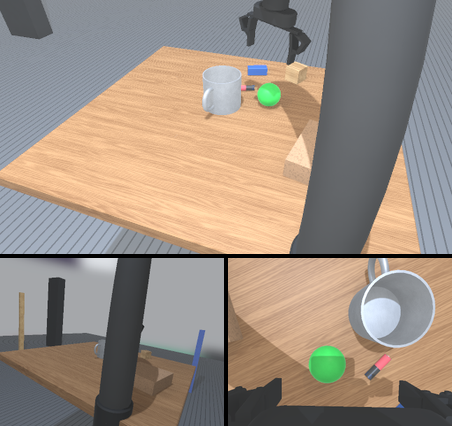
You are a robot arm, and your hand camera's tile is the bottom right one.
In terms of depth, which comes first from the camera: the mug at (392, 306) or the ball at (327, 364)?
The ball
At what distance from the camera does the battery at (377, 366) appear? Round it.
Approx. 28 cm
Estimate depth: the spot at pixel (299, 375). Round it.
Approx. 28 cm
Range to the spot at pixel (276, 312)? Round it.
Approx. 27 cm
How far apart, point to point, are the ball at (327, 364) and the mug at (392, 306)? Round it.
Approx. 15 cm
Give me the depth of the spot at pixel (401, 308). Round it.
Approx. 28 cm
